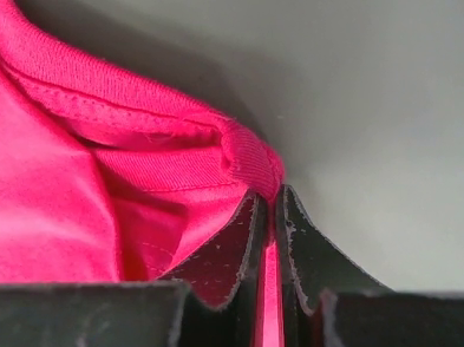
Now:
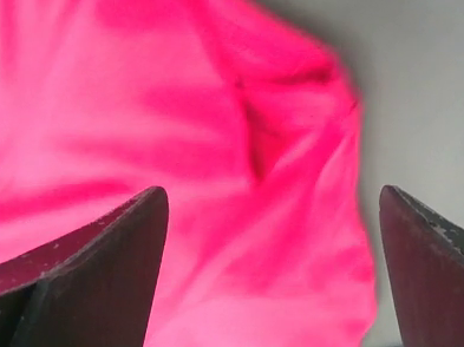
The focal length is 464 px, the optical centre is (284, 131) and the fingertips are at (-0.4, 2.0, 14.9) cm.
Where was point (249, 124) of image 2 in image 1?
[115, 202]
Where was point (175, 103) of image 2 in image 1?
[9, 191]
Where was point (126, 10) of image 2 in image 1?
out of view
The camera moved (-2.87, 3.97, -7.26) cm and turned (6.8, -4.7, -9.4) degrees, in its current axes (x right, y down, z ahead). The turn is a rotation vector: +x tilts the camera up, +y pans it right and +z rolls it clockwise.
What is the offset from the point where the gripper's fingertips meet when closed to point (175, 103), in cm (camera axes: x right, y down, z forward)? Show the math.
In image 1: (9, 191)
Lens distortion: small
With the camera's turn undone = (9, 191) rotated by (-6.8, 4.7, 9.4) degrees = (44, 202)
Parallax in x = 44 - 175 = -131 px
Pixels from centre = 44 - 284 = -240 px
Depth = (focal length * move right - pixels from centre * move ahead) / parallax = (464 * (-2.87) - (-240) * (-7.26)) / (-131) = (-1331.68 - 1742.4) / (-131) = -3074.08 / (-131) = 23.5 cm
Right of the camera = (x - centre x) * depth / focal length = (175 - 284) * 23.5 / 464 = -5.5 cm
Down from the camera = (y - centre y) * depth / focal length = (103 - 131) * 23.5 / 464 = -1.4 cm
Offset = (right, down, depth) - fingertips = (-5.5, -1.4, 23.5) - (-0.4, 2.0, 14.9) = (-5.1, -3.4, 8.6) cm
Between the fingers? no
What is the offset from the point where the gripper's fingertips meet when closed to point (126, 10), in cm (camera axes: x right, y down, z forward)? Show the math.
In image 1: out of view, so can't triangulate
Estimated depth ~ 22.3 cm
Right of the camera = (x - centre x) * depth / focal length = (126 - 284) * 22.3 / 464 = -7.6 cm
Down from the camera = (y - centre y) * depth / focal length = (10 - 131) * 22.3 / 464 = -5.8 cm
Offset = (right, down, depth) - fingertips = (-7.6, -5.8, 22.3) - (-0.4, 2.0, 14.9) = (-7.2, -7.8, 7.4) cm
Between the fingers? no
